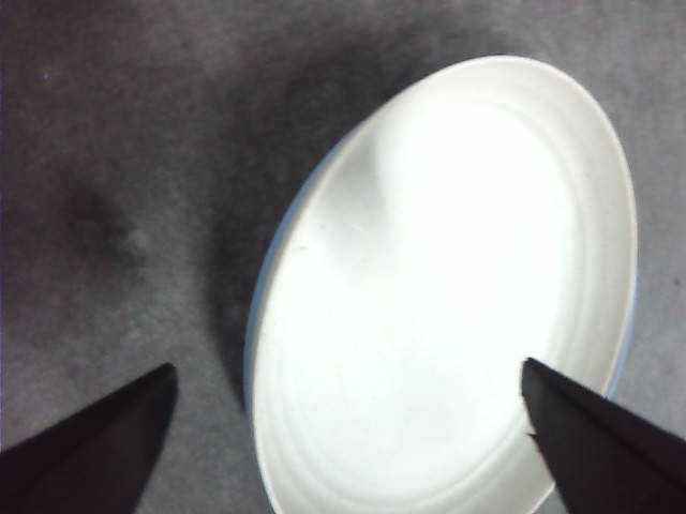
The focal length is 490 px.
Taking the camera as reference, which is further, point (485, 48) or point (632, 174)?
point (632, 174)

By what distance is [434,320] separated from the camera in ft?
0.685

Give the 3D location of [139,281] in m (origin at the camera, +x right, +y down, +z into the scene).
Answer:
(-0.069, 0.008, 0.161)

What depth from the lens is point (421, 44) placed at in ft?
0.644

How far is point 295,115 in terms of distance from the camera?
17.7cm

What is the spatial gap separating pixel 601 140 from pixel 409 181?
9.6cm

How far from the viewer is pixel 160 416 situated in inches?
4.46

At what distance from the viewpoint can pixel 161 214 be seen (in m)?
0.161

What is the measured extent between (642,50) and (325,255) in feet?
0.725

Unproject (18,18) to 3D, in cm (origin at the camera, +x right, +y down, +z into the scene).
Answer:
(-9.3, -6.7, 13.5)

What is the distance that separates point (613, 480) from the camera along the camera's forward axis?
0.086m

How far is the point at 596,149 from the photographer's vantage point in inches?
8.69

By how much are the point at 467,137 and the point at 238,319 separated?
11.5 cm

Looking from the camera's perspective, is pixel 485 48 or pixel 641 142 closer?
pixel 485 48

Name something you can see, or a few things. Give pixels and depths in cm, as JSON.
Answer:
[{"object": "white plate", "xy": [450, 300], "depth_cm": 21.2}]

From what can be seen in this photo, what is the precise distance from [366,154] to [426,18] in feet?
0.220

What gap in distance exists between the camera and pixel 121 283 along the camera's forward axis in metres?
0.158

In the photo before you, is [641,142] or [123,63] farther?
[641,142]
